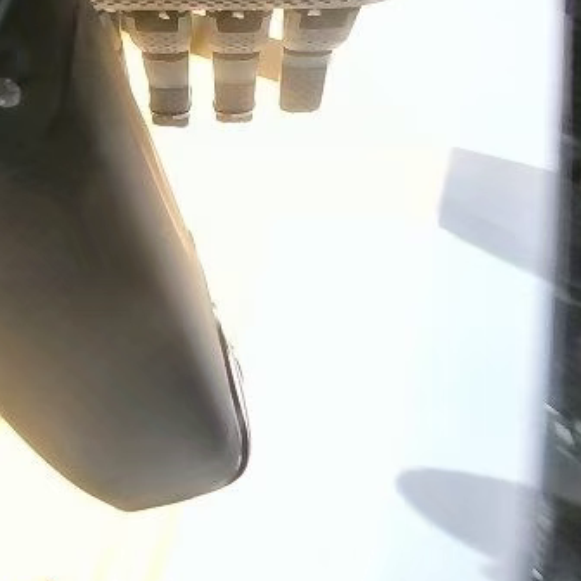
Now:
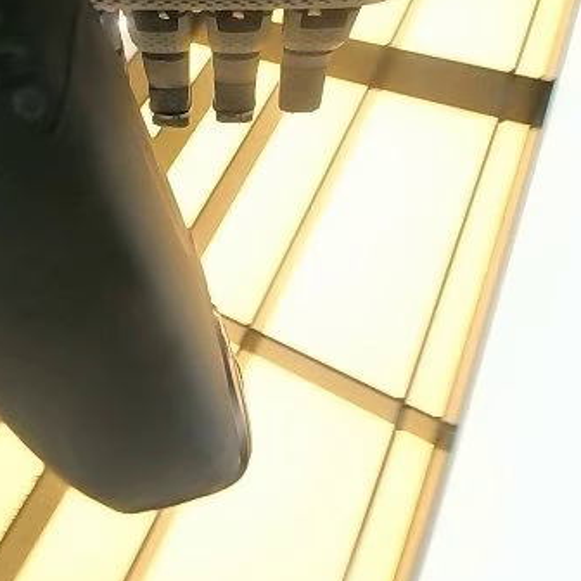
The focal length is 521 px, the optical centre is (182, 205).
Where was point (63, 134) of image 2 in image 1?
on the gripper
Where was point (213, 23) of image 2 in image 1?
on the gripper
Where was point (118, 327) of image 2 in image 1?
on the gripper
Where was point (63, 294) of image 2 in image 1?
on the gripper
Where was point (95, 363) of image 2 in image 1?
on the gripper
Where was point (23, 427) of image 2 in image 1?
on the gripper
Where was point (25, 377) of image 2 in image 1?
on the gripper
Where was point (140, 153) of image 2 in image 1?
on the gripper
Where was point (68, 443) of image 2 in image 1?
on the gripper
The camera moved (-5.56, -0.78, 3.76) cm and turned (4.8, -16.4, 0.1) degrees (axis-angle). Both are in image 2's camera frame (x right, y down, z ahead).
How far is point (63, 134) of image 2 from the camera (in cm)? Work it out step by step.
Match in image 1: it moves with the camera, so can't triangulate
Depth by eye ≈ 5.5 cm
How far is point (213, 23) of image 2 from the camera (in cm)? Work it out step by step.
Match in image 1: it moves with the camera, so can't triangulate
Depth by eye ≈ 12.9 cm
